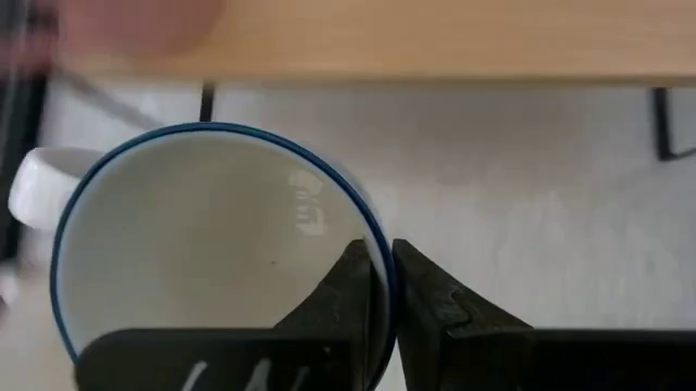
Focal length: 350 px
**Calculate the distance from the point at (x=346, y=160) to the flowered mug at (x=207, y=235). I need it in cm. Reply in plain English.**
Roughly 20.4 cm.

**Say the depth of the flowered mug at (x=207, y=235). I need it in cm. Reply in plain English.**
About 12.9 cm.

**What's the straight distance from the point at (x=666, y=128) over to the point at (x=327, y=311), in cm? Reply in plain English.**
Just about 35.4 cm.

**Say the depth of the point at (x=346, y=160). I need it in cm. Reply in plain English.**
About 32.0 cm from the camera.

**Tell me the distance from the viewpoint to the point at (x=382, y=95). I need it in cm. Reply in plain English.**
The depth is 32.5 cm.

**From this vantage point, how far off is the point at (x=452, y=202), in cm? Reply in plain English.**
Approximately 30.3 cm.

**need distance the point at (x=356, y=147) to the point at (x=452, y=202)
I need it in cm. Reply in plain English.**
Approximately 9.9 cm.

